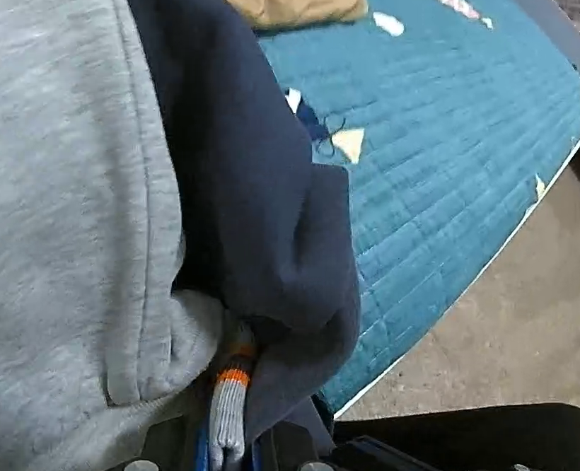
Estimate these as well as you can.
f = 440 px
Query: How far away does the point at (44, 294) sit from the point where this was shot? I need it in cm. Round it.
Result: about 9cm
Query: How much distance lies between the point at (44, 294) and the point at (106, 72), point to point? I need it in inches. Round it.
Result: about 2in
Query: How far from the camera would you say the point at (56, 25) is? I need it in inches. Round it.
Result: about 3in
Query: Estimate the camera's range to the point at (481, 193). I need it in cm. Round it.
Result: about 34cm
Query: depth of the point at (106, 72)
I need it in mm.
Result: about 84mm
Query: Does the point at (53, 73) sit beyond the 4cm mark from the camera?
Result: yes
